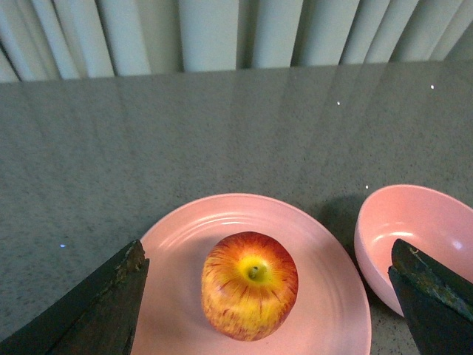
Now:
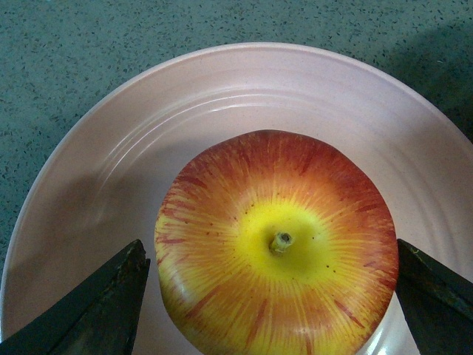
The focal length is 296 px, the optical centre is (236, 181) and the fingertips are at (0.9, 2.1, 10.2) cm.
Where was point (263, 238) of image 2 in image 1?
[248, 269]
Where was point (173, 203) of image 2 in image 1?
[216, 252]
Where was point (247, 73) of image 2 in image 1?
[243, 207]
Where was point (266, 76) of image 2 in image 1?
[253, 210]
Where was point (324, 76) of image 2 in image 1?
[281, 213]
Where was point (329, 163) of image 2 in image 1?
[274, 244]
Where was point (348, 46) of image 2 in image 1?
[297, 199]
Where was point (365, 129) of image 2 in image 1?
[301, 242]
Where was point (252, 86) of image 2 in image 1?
[245, 213]
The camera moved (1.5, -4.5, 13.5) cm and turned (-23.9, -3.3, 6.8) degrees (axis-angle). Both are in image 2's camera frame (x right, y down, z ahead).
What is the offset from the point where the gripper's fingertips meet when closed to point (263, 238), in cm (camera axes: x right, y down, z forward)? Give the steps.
Same point in image 1: (248, 269)
Lens distortion: small
With the camera's turn undone = (248, 269) rotated by (23.9, 3.3, -6.8) degrees = (267, 140)
Disparity in y = 140 − 238 = -98 px
Pixels from centre = 140 − 181 = -41 px
Depth = (focal length × move down − pixels from centre × move ahead) ÷ disparity = (296 × (-4.5) − (-41) × 13.5) ÷ (-98) = (-1332 − (-553.5)) ÷ (-98) = -778.5 ÷ (-98) = 7.9 cm
Right of the camera = (x − centre x) × depth ÷ focal length = (263 − 236) × 7.9 ÷ 296 = 0.7 cm
Down from the camera = (y − centre y) × depth ÷ focal length = (238 − 181) × 7.9 ÷ 296 = 1.5 cm
From the fingertips = (right, down, depth) − fingertips = (0.7, 1.5, 7.9) − (0.9, 2.1, 10.2) = (-0.2, -0.6, -2.3) cm
Would closing now pinch that exact spot? maybe
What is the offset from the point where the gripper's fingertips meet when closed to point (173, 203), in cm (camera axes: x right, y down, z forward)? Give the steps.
Same point in image 1: (216, 252)
Lens distortion: small
With the camera's turn undone = (216, 252) rotated by (23.9, 3.3, -6.8) degrees = (234, 128)
Disparity in y = 128 − 203 = -75 px
Pixels from centre = 128 − 181 = -53 px
Depth = (focal length × move down − pixels from centre × move ahead) ÷ disparity = (296 × (-4.5) − (-53) × 13.5) ÷ (-75) = (-1332 − (-715.5)) ÷ (-75) = -616.5 ÷ (-75) = 8.2 cm
Right of the camera = (x − centre x) × depth ÷ focal length = (173 − 236) × 8.2 ÷ 296 = -1.7 cm
Down from the camera = (y − centre y) × depth ÷ focal length = (203 − 181) × 8.2 ÷ 296 = 0.6 cm
From the fingertips = (right, down, depth) − fingertips = (-1.7, 0.6, 8.2) − (0.9, 2.1, 10.2) = (-2.6, -1.5, -2.0) cm
Would closing now pinch that exact spot? no
